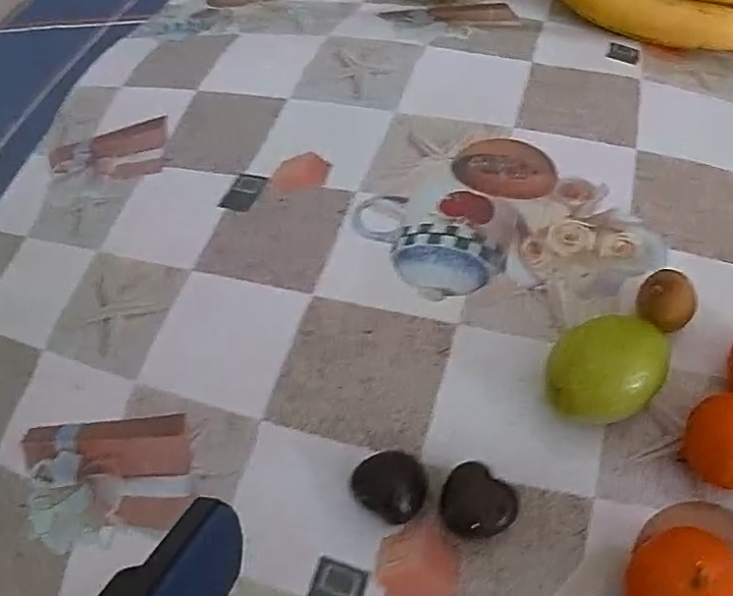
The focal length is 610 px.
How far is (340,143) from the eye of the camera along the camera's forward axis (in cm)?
31.9

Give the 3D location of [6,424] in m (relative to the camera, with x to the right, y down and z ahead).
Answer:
(-0.183, 0.058, 0.258)

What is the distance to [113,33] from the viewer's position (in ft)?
1.464

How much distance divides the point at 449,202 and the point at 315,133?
3.65 inches

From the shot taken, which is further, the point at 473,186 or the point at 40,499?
the point at 473,186

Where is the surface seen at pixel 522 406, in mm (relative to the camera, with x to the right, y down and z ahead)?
(60, 42, 225)

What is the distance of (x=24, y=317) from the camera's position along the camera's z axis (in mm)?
293

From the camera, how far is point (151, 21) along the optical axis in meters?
0.441

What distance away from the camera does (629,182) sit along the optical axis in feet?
0.908

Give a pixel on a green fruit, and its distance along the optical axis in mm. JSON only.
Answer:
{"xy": [606, 369], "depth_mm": 194}

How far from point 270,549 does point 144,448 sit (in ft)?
0.237

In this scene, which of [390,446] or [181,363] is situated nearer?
[390,446]

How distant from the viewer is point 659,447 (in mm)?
206

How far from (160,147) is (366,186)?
0.450 ft

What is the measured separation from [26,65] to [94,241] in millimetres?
279

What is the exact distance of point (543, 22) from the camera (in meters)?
0.363

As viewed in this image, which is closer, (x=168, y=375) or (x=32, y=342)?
(x=168, y=375)

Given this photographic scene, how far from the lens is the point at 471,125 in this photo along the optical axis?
312 millimetres
